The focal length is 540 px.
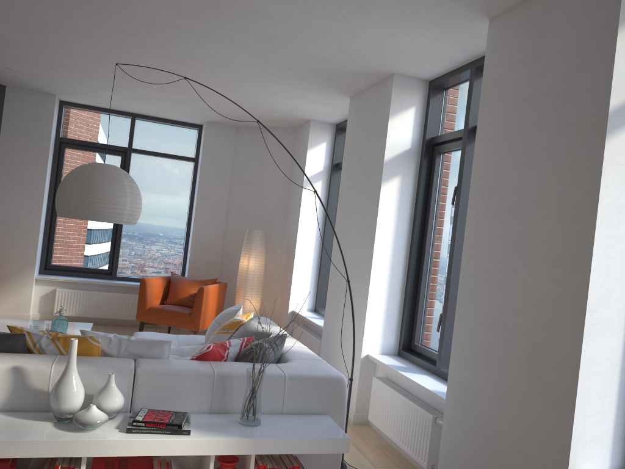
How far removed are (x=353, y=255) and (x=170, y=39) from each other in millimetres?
2426

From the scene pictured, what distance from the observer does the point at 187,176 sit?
8107 millimetres

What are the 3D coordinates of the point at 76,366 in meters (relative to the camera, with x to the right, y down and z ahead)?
(-1.16, 0.65, 2.65)

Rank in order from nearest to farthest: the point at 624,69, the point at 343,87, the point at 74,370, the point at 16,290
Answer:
the point at 624,69, the point at 74,370, the point at 343,87, the point at 16,290

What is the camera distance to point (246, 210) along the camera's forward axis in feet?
25.2

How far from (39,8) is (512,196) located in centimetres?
365

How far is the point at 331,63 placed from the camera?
454 cm

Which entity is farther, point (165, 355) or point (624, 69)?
point (165, 355)

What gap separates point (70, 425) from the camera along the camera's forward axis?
2.59m

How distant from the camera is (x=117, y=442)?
8.17 ft

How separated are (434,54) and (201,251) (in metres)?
4.74

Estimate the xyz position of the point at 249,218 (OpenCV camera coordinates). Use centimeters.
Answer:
(-89, -22, 766)

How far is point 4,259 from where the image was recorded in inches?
275

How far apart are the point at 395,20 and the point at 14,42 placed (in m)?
3.63

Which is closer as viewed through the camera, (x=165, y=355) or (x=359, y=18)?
(x=165, y=355)

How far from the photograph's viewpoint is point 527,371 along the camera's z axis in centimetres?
271

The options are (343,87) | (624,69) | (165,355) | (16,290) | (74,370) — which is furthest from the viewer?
(16,290)

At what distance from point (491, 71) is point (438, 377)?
2195 mm

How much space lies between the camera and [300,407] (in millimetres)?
3146

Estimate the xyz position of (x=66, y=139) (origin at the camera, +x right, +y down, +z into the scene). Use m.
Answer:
(-3.41, -1.32, 7.52)

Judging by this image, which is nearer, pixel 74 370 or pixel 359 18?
pixel 74 370

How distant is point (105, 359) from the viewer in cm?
297

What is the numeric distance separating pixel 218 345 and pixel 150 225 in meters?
5.04
